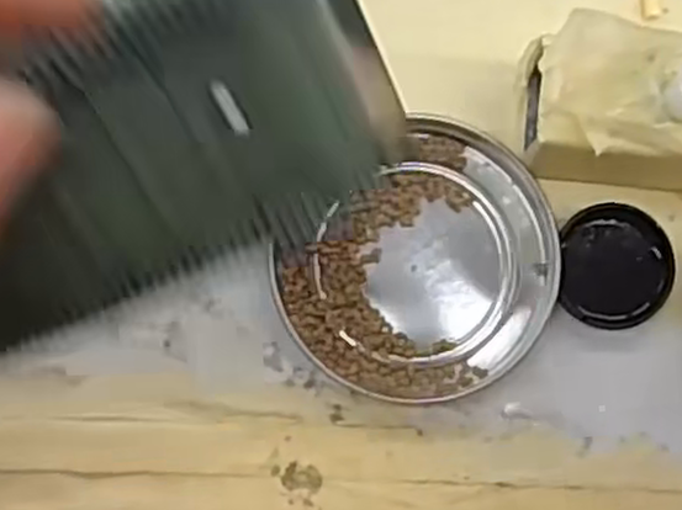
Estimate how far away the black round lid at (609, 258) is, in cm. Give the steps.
Endpoints: (614, 201), (614, 331)
Real span: about 3.8 cm
Span in pixels = 331 - 201 = 130 px
Focal length: about 920 px
Distance = focal length * real span / span in pixels = 920 * 3.8 / 130 = 26.9 cm
